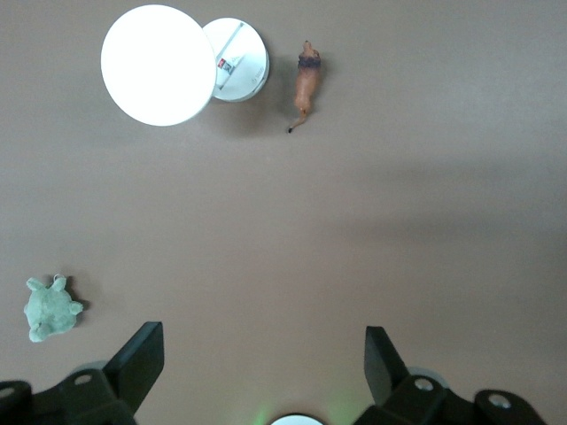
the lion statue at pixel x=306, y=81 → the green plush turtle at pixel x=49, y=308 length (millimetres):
609
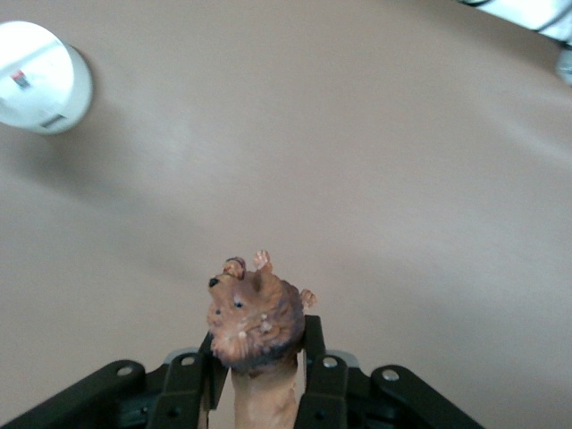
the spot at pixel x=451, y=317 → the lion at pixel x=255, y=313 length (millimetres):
383
